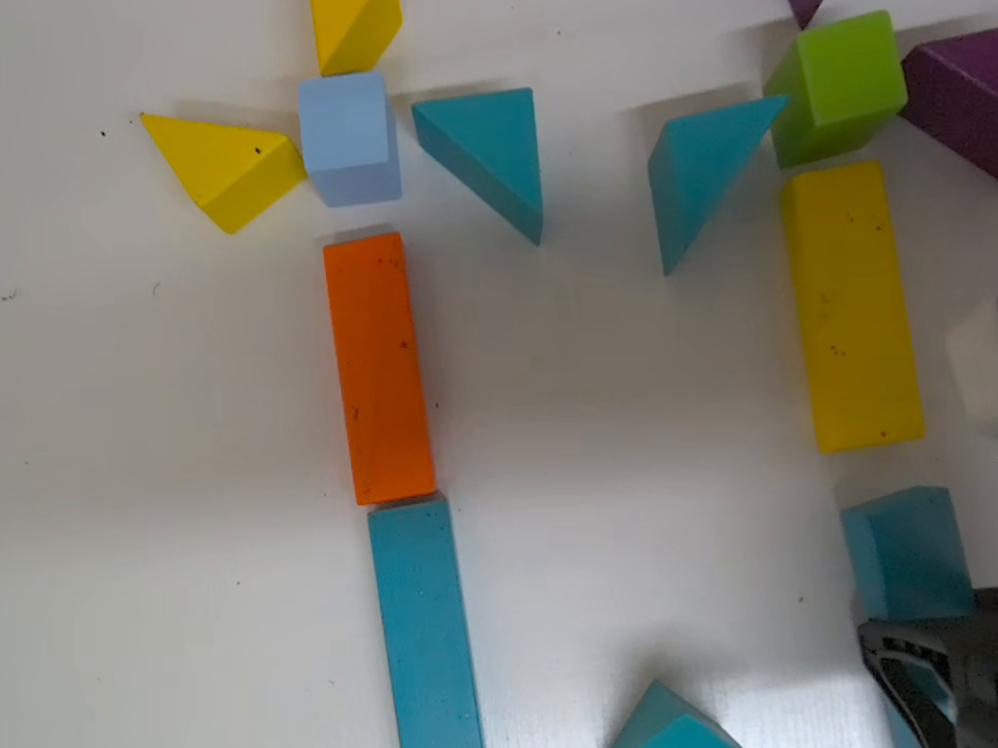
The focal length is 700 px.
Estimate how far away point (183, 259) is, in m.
0.271
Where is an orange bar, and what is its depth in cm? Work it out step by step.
Location: (367, 265)
Endpoints: (361, 240), (397, 500)
Apparent size = sqrt((397 - 361)^2 + (500 - 240)^2) = 262 px
True size: about 8.8 cm
Depth = focal length * true size / apparent size = 700 * 8.8 / 262 = 23.5 cm
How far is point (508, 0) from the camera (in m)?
0.262
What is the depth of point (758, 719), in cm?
24.9
